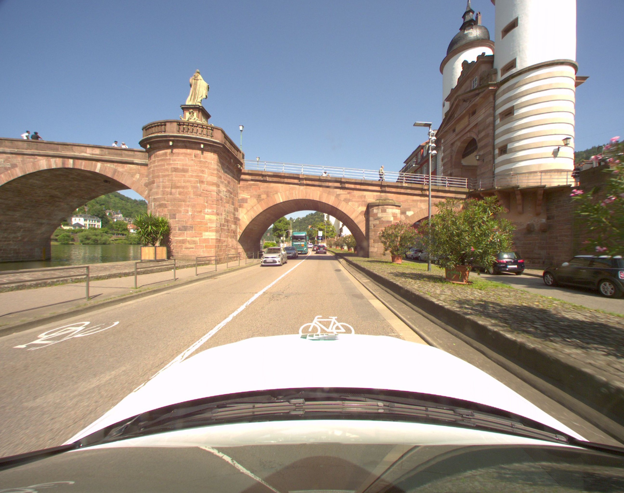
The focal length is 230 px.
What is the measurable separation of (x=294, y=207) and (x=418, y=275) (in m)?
17.5

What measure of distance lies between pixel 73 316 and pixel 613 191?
9.39 metres

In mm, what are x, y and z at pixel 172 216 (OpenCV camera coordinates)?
(-9855, -1919, 16020)

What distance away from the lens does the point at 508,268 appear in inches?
544

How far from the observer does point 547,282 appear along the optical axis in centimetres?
1049

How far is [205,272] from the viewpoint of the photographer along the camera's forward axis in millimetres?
12679

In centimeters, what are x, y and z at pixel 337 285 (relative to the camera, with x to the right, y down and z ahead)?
(81, 153, 888)

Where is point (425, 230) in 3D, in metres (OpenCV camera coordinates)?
(3.68, -0.48, 7.84)

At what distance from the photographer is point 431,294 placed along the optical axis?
511 cm

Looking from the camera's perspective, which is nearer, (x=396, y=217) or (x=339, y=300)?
(x=339, y=300)

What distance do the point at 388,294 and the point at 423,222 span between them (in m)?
2.77

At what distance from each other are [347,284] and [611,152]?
7.40 metres

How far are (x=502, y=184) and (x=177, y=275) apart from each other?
78.4ft

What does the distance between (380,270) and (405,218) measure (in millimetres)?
12122

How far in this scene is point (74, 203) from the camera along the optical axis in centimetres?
2878

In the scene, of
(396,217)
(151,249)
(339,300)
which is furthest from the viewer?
(396,217)

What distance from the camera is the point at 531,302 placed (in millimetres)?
4856

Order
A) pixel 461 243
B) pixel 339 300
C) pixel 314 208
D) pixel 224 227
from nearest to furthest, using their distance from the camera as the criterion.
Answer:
pixel 339 300 < pixel 461 243 < pixel 224 227 < pixel 314 208

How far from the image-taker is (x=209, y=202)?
16629 millimetres

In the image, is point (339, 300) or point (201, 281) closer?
point (339, 300)

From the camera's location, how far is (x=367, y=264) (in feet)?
44.1

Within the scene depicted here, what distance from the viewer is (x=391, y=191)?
20538 millimetres

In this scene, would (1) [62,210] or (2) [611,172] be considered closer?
(2) [611,172]
